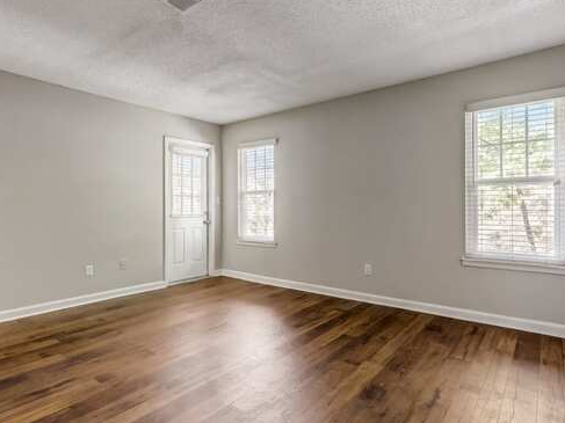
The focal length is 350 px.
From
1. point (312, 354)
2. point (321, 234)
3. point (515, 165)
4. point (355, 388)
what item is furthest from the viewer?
point (321, 234)

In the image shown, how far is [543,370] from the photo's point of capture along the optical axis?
267 centimetres

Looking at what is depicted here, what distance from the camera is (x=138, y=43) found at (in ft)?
9.80

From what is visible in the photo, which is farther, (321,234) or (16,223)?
(321,234)

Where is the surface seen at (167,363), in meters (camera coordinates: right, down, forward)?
(-0.87, 1.14, 2.63)

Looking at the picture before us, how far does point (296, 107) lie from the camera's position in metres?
5.07

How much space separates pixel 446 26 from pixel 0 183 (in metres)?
4.44

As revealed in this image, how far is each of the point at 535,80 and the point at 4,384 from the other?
493 centimetres

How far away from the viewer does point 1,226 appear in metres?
3.51

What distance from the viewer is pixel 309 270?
4.97m

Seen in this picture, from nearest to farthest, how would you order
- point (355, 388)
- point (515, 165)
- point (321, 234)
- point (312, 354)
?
point (355, 388), point (312, 354), point (515, 165), point (321, 234)

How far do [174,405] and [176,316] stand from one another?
173 cm

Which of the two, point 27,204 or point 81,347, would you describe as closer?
point 81,347

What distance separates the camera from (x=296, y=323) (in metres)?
3.59

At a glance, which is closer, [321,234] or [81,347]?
[81,347]

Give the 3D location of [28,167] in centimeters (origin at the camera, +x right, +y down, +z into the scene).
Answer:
(-279, -48, 370)

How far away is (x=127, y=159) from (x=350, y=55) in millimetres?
3128

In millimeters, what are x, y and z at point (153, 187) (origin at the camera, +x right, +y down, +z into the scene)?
(-1859, -352, 4970)

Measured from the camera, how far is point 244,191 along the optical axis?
5791mm

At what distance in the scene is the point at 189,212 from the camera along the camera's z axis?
554cm

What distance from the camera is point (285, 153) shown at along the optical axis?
5219 millimetres

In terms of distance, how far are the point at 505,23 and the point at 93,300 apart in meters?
5.02

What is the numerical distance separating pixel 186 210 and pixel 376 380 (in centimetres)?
391
